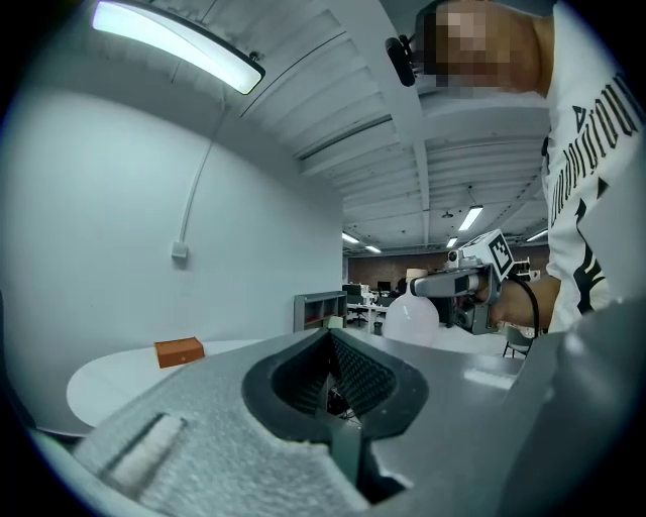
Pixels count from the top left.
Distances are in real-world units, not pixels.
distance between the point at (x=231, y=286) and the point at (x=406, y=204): 3.06 m
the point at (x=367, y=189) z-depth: 2.32 m
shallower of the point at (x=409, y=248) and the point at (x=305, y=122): the point at (x=305, y=122)
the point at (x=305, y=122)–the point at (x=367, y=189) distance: 1.46 m
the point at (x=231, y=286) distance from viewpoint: 1.01 m
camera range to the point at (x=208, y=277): 0.88 m
